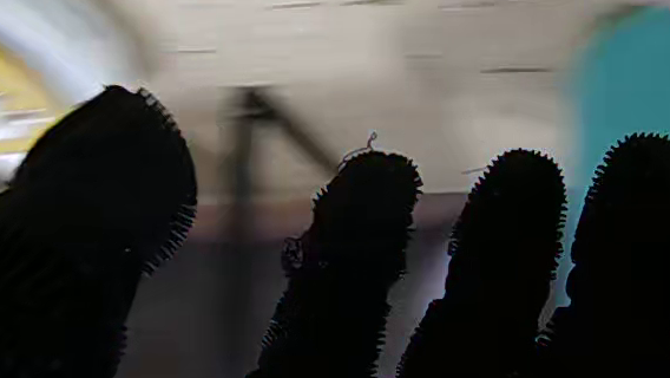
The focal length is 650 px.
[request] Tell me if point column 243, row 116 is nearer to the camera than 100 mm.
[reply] no
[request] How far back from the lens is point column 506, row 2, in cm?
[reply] about 23.0 cm
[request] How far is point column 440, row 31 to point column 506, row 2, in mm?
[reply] about 32 mm
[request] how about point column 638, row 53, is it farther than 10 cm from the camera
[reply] yes
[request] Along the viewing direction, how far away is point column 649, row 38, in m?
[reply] about 0.220 m
